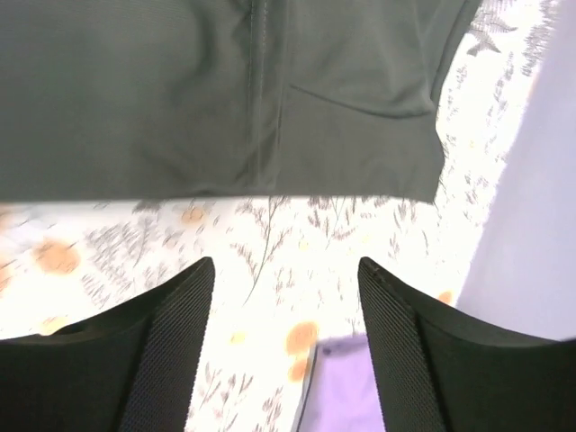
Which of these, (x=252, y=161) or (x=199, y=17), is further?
(x=252, y=161)

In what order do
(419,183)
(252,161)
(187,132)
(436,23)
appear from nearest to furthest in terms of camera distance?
(187,132)
(252,161)
(436,23)
(419,183)

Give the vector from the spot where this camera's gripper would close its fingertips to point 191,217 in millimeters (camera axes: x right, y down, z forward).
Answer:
(-63, -21, 85)

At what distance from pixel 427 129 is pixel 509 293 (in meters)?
0.25

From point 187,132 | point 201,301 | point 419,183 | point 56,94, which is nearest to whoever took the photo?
point 201,301

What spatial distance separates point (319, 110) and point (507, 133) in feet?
0.81

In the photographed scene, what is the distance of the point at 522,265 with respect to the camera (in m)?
0.40

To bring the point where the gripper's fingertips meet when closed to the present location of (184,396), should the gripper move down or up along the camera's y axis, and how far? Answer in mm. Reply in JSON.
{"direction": "down", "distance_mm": 36}

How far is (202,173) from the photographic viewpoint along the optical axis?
22.8 cm

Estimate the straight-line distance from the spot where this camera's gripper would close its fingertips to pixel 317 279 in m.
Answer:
0.17

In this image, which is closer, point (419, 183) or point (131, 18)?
point (131, 18)

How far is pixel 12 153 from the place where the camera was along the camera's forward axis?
0.578 feet

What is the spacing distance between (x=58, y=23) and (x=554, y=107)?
0.44 meters

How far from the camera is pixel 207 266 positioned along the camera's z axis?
0.14m

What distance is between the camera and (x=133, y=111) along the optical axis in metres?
0.20

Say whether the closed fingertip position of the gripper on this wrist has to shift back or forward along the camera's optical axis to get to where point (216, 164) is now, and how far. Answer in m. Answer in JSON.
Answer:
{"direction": "forward", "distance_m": 0.081}

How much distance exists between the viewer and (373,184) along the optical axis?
0.30 m

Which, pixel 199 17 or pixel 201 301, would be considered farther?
pixel 199 17

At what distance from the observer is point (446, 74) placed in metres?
0.30

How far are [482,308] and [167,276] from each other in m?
0.39

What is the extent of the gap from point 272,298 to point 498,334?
0.765ft

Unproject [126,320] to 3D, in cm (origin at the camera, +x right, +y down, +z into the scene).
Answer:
(-3.8, 2.4, 8.2)

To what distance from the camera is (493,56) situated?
323 mm

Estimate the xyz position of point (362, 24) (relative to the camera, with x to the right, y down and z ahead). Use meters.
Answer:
(0.051, -0.134, 0.241)

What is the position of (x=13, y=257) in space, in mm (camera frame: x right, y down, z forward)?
(-151, 21, 192)

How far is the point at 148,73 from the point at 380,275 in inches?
6.47

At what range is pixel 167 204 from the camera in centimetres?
22.4
